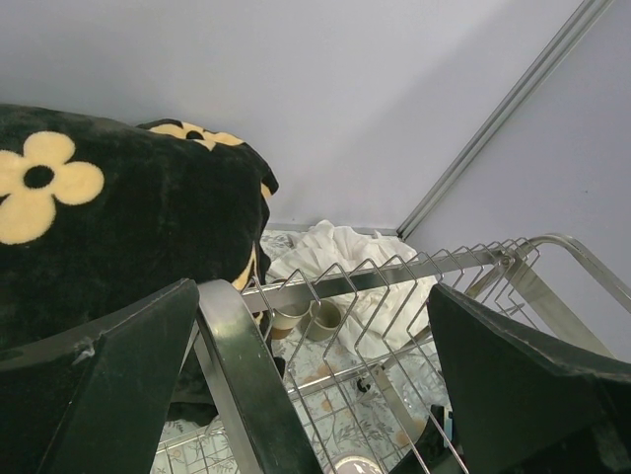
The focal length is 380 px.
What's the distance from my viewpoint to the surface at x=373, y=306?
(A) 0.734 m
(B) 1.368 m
A
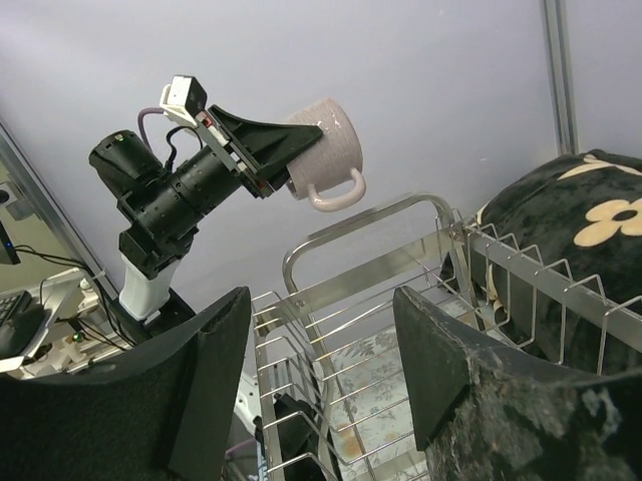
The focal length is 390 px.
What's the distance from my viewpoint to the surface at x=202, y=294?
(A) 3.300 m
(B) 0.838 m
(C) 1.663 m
B
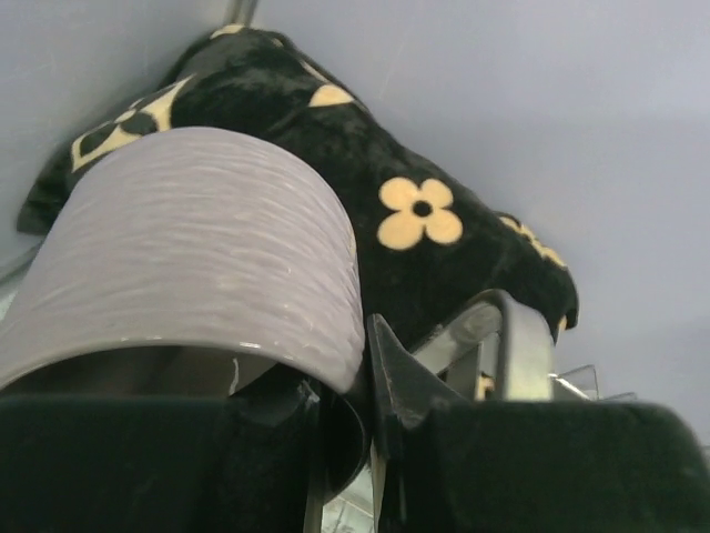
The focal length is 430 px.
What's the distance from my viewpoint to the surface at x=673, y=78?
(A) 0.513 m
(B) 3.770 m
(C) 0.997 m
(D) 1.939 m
A
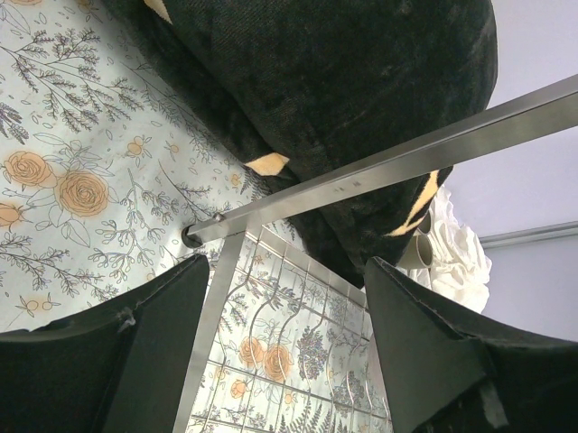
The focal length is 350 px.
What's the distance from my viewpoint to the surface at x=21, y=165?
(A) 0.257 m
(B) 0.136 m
A
